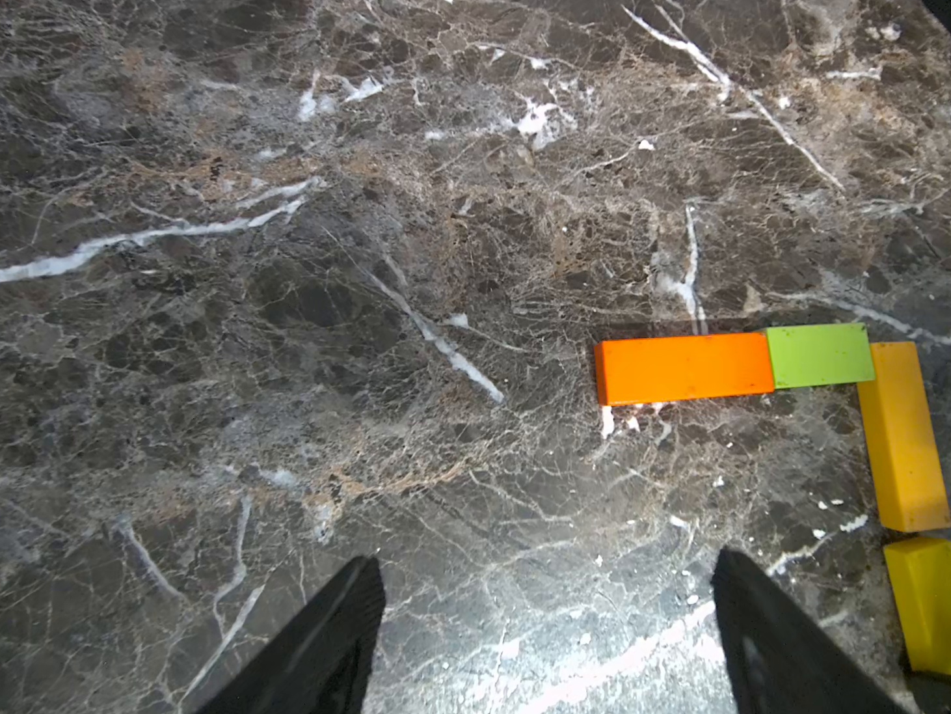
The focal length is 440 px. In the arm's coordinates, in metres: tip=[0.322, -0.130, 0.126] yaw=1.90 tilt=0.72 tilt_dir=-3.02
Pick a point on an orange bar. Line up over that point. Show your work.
Orange bar: pixel (684, 366)
Spot straight below the gripper: (498, 500)
Offset right in the image ~ 0.089 m
Offset up in the image ~ 0.058 m
Image right, in the arm's axes = (cos(yaw), sin(yaw)) = (cos(1.90), sin(1.90)) = (-0.323, 0.946)
Image up, in the arm's axes = (-sin(yaw), cos(yaw)) = (-0.946, -0.323)
Move = offset right * image right + offset up * image up = 0.089 * (-0.323, 0.946) + 0.058 * (-0.946, -0.323) = (-0.084, 0.065) m
Target = tip + move = (0.322, -0.130) + (-0.084, 0.065) = (0.238, -0.065) m
Distance to move = sqrt((-0.084)**2 + 0.065**2) = 0.106 m
Lined up to begin with (within 0.02 m)? 0.106 >= 0.02, so no
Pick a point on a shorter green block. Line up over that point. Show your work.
Shorter green block: pixel (814, 353)
Spot straight below the gripper: (498, 500)
Offset right in the image ~ 0.162 m
Offset up in the image ~ 0.065 m
Image right, in the arm's axes = (cos(yaw), sin(yaw)) = (cos(1.90), sin(1.90)) = (-0.323, 0.946)
Image up, in the arm's axes = (-sin(yaw), cos(yaw)) = (-0.946, -0.323)
Move = offset right * image right + offset up * image up = 0.162 * (-0.323, 0.946) + 0.065 * (-0.946, -0.323) = (-0.114, 0.132) m
Target = tip + move = (0.322, -0.130) + (-0.114, 0.132) = (0.208, 0.002) m
Distance to move = sqrt((-0.114)**2 + 0.132**2) = 0.174 m
Lined up to begin with (within 0.02 m)? 0.174 >= 0.02, so no
